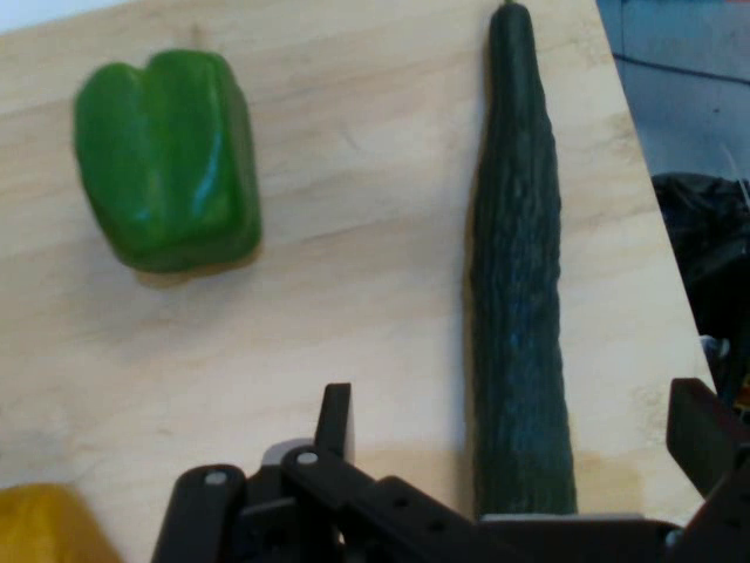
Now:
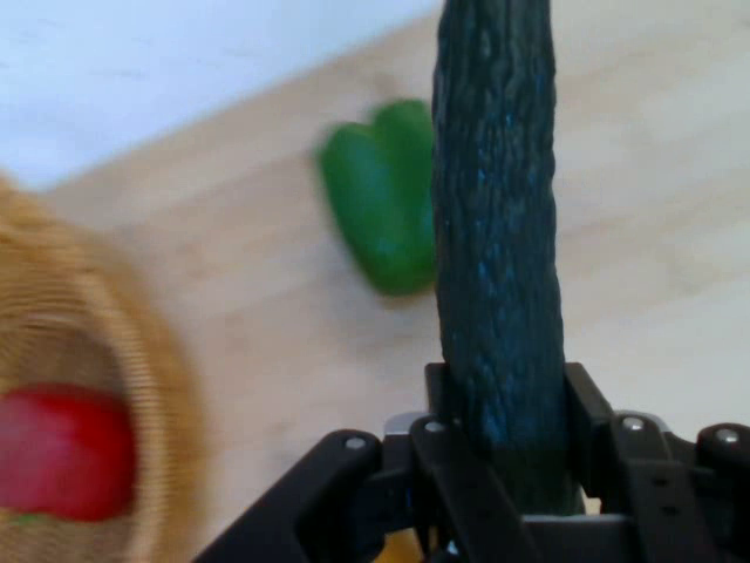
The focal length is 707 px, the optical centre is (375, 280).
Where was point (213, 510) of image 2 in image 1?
out of view
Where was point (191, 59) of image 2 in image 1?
out of view
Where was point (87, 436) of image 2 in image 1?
out of view
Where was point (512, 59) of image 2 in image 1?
moved
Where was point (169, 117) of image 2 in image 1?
out of view
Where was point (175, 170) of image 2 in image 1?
out of view
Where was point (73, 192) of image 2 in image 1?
out of view
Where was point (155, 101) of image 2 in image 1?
out of view
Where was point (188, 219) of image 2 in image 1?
out of view
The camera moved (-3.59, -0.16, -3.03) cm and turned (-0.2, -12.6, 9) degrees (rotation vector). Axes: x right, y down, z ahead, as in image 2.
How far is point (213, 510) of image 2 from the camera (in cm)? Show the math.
Same point in image 1: out of view, so can't triangulate
Depth ≈ 38.8 cm
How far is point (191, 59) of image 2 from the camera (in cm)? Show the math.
Same point in image 1: out of view, so can't triangulate
Depth ≈ 41.4 cm
